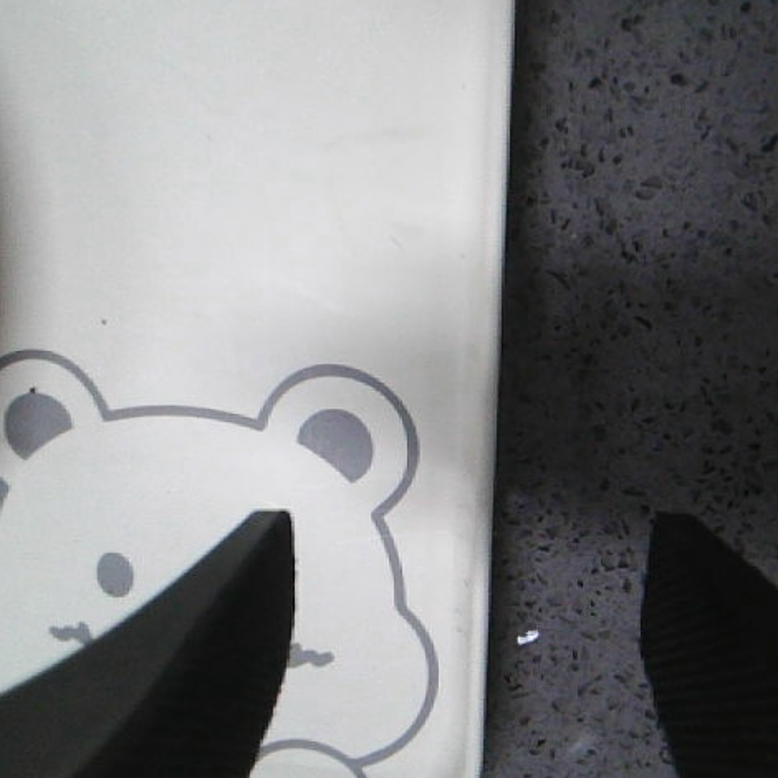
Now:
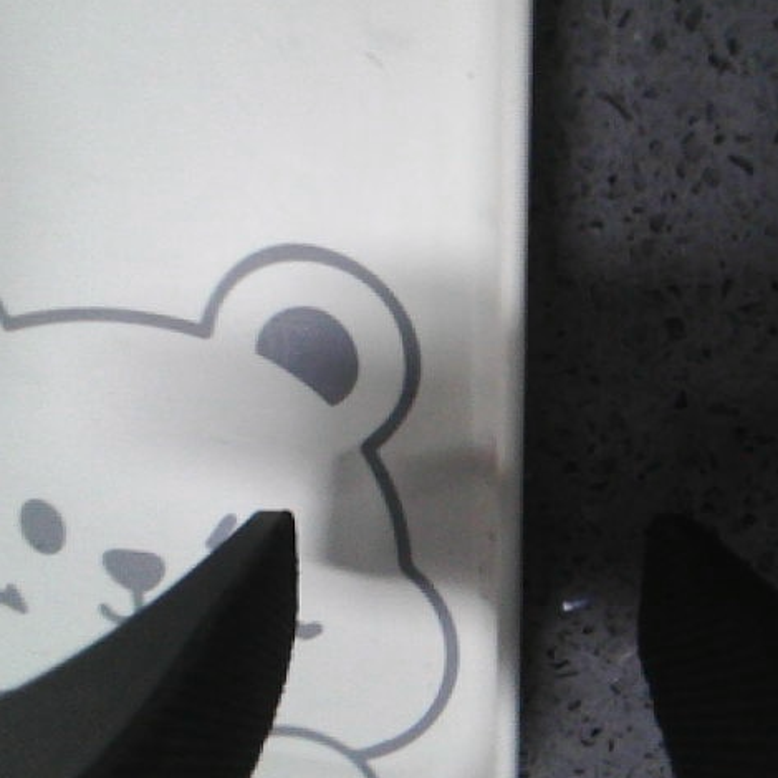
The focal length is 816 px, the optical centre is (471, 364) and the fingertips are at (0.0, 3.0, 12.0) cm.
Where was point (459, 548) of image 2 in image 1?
[441, 592]
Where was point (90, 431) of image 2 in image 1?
[161, 499]
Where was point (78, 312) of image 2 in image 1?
[162, 408]
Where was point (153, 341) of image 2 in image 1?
[218, 432]
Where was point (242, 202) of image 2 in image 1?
[295, 335]
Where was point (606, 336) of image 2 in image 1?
[552, 437]
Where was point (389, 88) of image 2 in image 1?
[406, 262]
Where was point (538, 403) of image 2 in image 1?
[503, 484]
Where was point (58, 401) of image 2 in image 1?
[139, 475]
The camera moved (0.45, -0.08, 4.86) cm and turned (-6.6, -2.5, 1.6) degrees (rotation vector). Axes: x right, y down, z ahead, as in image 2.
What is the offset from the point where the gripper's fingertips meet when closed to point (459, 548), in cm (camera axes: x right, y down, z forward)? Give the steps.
Same point in image 1: (441, 592)
Lens distortion: small
With the camera's turn undone = (441, 592) rotated by (6.6, 2.5, -1.6) degrees = (482, 494)
Parallax in y = 494 - 548 = -54 px
Pixels from centre = 494 - 364 = 130 px
Depth = (focal length × move down - pixels from centre × move ahead) / parallax = (816 × (-0.08) - 130 × 4.86) / (-54) = (-65.28 - 631.8) / (-54) = -697.08 / (-54) = 12.9 cm
Right of the camera = (x - centre x) × depth / focal length = (459 - 471) × 12.9 / 816 = -0.2 cm
Down from the camera = (y - centre y) × depth / focal length = (548 - 364) × 12.9 / 816 = 2.9 cm
From the fingertips = (right, down, depth) - fingertips = (-0.2, 2.9, 12.9) - (0.0, 3.0, 12.0) = (-0.2, -0.1, 0.9) cm
Would closing now pinch that exact spot? maybe
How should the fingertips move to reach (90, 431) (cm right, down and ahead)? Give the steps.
Same point in image 1: (161, 499)
Lens distortion: small
With the camera's turn undone = (161, 499) rotated by (6.6, 2.5, -1.6) degrees = (207, 410)
Parallax in x = 207 - 90 = 117 px
Pixels from centre = 207 - 471 = -264 px
Depth = (focal length × move right - pixels from centre × move ahead) / parallax = (816 × 0.45 - (-264) × 4.86) / 117 = (367.2 - (-1283.04)) / 117 = 1650.24 / 117 = 14.1 cm
Right of the camera = (x - centre x) × depth / focal length = (90 - 471) × 14.1 / 816 = -6.6 cm
Down from the camera = (y - centre y) × depth / focal length = (431 - 364) × 14.1 / 816 = 1.2 cm
From the fingertips = (right, down, depth) - fingertips = (-6.6, 1.2, 14.1) - (0.0, 3.0, 12.0) = (-6.6, -1.8, 2.1) cm
Would closing now pinch that exact spot? no
